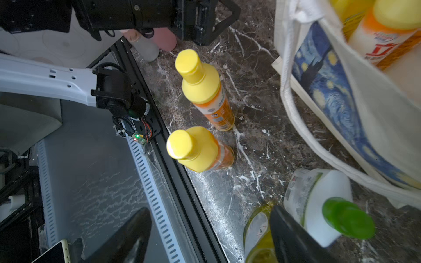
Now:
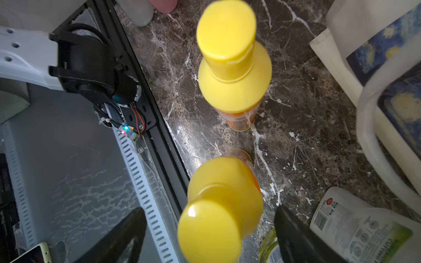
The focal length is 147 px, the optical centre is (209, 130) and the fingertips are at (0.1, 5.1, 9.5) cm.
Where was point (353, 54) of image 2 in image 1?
[292, 69]
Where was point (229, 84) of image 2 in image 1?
[194, 85]
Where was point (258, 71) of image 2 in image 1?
[209, 77]
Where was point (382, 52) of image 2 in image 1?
[300, 66]
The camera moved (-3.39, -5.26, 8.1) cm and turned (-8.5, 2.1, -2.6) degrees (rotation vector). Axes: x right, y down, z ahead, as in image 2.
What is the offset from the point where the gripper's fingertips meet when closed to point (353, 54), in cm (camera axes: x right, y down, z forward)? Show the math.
Same point in image 1: (292, 69)
Lens distortion: small
With the camera's turn undone = (292, 69) rotated by (8.5, -2.1, 2.6) degrees = (294, 47)
Parallax in x = 294 - 353 = -59 px
Pixels from centre = 294 - 209 = 85 px
Depth = (focal length · move right - pixels from centre · move ahead) / parallax = (147 · (-3.39) - 85 · 8.1) / (-59) = (-498.33 - 688.5) / (-59) = -1186.83 / (-59) = 20.1 cm
Right of the camera ≈ 19.6 cm
Down from the camera ≈ -9.7 cm
From the fingertips = (right, down, depth) - fingertips = (19.6, -9.7, 20.1) - (0.1, 5.1, 9.5) = (19.5, -14.8, 10.6) cm
Between the fingers? no
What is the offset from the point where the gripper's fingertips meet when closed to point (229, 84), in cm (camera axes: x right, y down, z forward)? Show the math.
Same point in image 1: (194, 85)
Lens distortion: small
With the camera's turn undone = (194, 85) rotated by (8.5, -2.1, 2.6) degrees = (190, 59)
Parallax in x = 190 - 229 = -39 px
Pixels from centre = 190 - 209 = -19 px
Depth = (focal length · move right - pixels from centre · move ahead) / parallax = (147 · (-3.39) - (-19) · 8.1) / (-39) = (-498.33 - (-153.9)) / (-39) = -344.43 / (-39) = 8.8 cm
Right of the camera ≈ 1.2 cm
Down from the camera ≈ -2.6 cm
From the fingertips = (right, down, depth) - fingertips = (1.2, -2.6, 8.8) - (0.1, 5.1, 9.5) = (1.1, -7.7, -0.7) cm
Between the fingers? no
